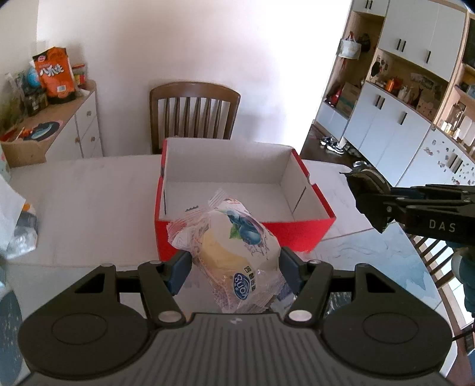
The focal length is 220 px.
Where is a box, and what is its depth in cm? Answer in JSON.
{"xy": [350, 93], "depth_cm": 226.0}
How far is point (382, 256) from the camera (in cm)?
43.3
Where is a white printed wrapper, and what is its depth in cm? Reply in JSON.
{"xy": [230, 246], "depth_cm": 13.3}
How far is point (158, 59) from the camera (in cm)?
85.4
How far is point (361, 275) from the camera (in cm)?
7.9
